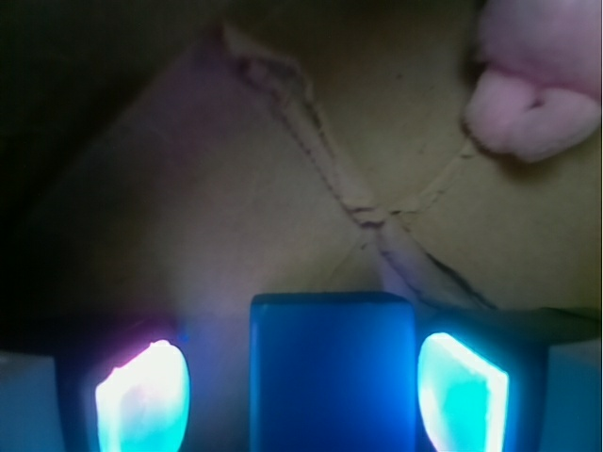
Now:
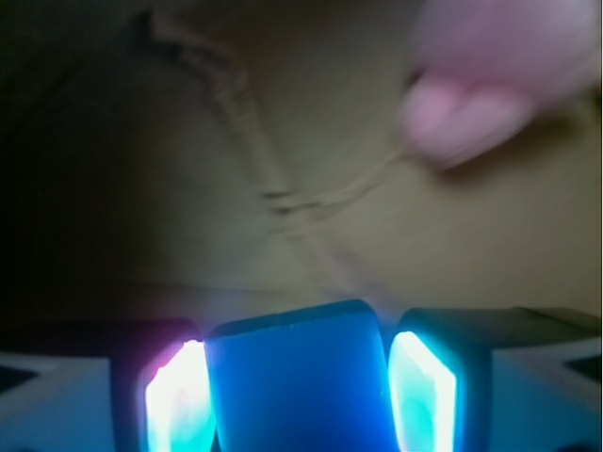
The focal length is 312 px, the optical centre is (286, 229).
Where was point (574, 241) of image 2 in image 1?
out of view
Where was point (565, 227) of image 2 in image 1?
out of view
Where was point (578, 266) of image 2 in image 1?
out of view
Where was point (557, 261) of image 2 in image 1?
out of view
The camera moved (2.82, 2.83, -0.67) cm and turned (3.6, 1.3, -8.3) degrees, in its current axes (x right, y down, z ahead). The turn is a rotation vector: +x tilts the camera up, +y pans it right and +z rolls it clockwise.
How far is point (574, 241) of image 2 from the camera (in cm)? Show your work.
Same point in image 1: out of view, so can't triangulate
Depth by eye ≈ 8.4 cm
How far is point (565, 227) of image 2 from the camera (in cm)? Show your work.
Same point in image 1: out of view, so can't triangulate
Depth by eye ≈ 8.5 cm
